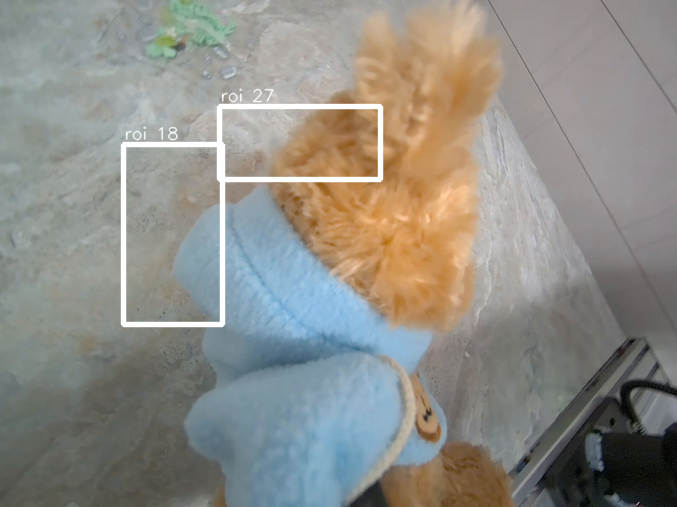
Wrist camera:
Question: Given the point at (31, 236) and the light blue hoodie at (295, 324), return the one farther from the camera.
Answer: the point at (31, 236)

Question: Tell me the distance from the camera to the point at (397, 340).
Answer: ~86 mm

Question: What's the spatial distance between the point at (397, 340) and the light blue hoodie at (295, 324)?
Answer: ~32 mm

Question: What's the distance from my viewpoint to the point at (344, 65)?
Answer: ~374 mm

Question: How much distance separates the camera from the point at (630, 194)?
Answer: ~505 mm

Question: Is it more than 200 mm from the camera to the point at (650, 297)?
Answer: yes

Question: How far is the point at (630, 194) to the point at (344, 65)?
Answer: ~529 mm

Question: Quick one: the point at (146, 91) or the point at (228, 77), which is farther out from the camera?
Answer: the point at (228, 77)

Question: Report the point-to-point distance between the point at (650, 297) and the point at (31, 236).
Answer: ~792 mm

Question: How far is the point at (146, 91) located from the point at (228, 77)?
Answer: ~72 mm

